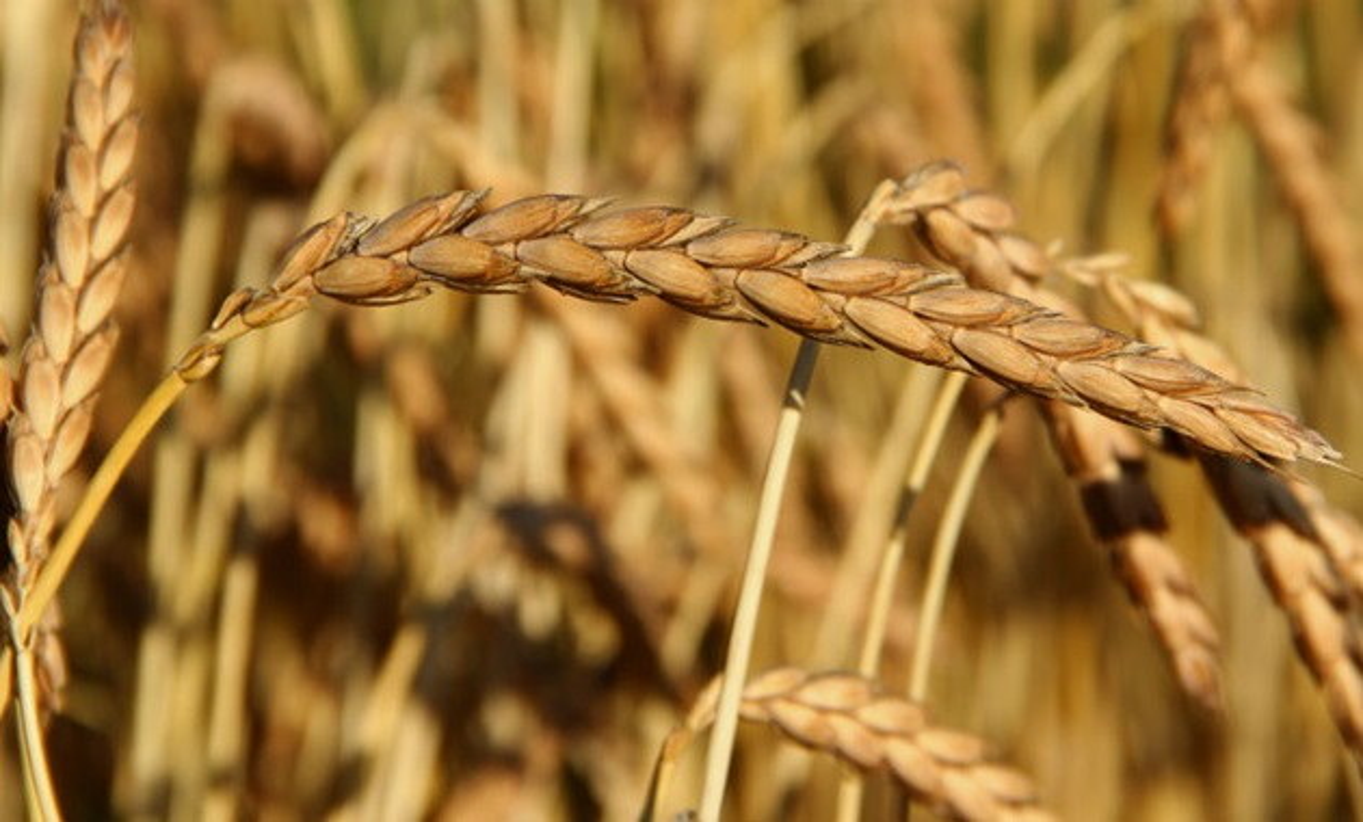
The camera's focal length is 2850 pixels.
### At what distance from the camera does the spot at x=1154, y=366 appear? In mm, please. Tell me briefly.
270mm or so.

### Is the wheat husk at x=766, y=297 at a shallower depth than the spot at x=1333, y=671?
yes

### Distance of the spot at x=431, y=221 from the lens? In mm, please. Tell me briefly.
Approximately 276mm.

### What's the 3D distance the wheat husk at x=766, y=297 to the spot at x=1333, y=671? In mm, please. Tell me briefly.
About 100mm, straight-line.

